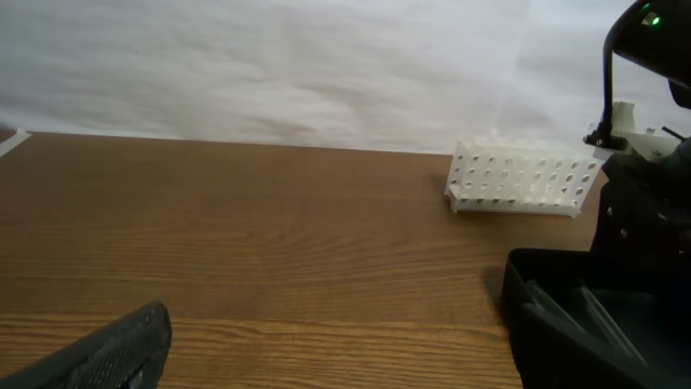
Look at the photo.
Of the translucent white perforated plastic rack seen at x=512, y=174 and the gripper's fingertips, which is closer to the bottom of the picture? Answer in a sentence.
The gripper's fingertips are nearer the bottom of the picture than the translucent white perforated plastic rack seen at x=512, y=174.
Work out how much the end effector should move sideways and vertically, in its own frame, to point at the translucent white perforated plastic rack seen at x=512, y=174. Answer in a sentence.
Aligning the claw with the translucent white perforated plastic rack seen at x=512, y=174 in the gripper's own frame takes 21.6 cm to the right and 10.2 cm down.
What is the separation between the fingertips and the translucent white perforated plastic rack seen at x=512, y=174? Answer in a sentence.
The translucent white perforated plastic rack seen at x=512, y=174 sits 42.8 cm from the gripper's fingertips.
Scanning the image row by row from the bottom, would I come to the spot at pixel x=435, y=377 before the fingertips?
Yes.
